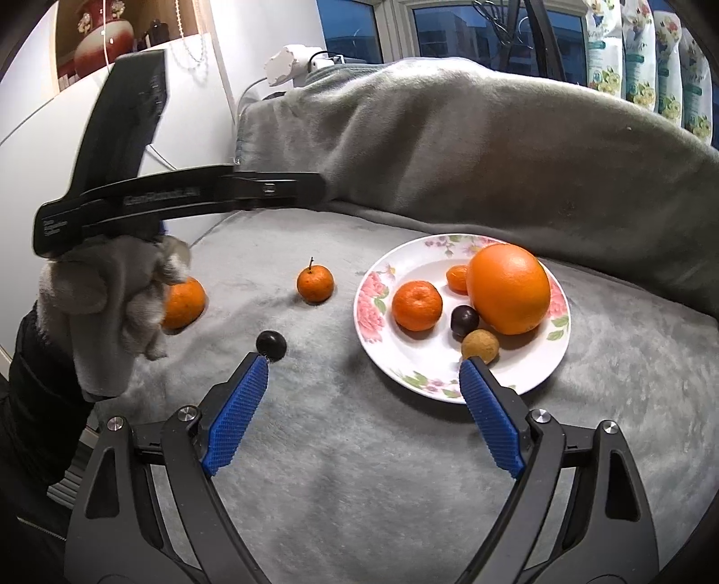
Prompt: Which way would a fan aimed from the stemmed mandarin at pixel 315,283 at the tan round fruit at pixel 480,346 push the air, left or right as seen by the camera?
Response: right

Prompt: From the camera's view, which side of the small dark fruit at pixel 271,345 faces away from the smaller mandarin at pixel 459,279, left or right, so a sideways reach there won't hit the smaller mandarin at pixel 459,279?
Response: left

Prompt: Which side of the small dark fruit at pixel 271,345, left or right in the image, would need padding to protect it from a sideways knock against the smaller mandarin at pixel 459,279?
Response: right

Prompt: To help a person at the camera spot the tan round fruit at pixel 480,346, should I tell them it's right or left of the stemmed mandarin at pixel 315,283?
Response: right

